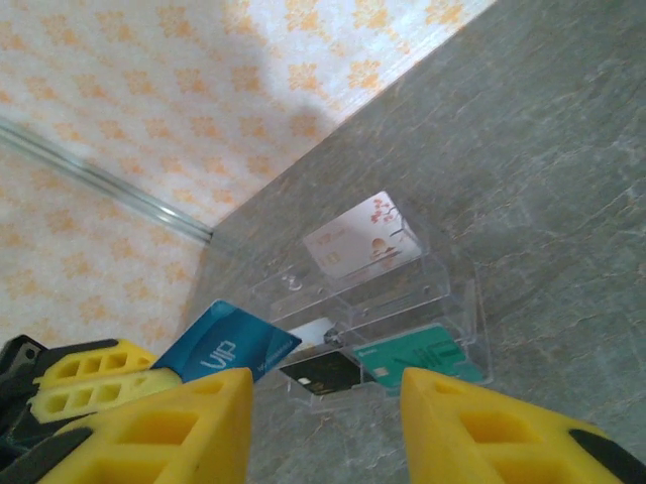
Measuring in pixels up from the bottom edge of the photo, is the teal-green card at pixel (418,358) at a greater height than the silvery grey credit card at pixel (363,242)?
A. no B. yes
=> A
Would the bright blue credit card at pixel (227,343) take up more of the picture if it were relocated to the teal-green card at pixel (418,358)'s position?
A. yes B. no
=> B
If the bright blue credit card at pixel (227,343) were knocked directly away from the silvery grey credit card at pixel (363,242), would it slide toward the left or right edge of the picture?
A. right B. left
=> B
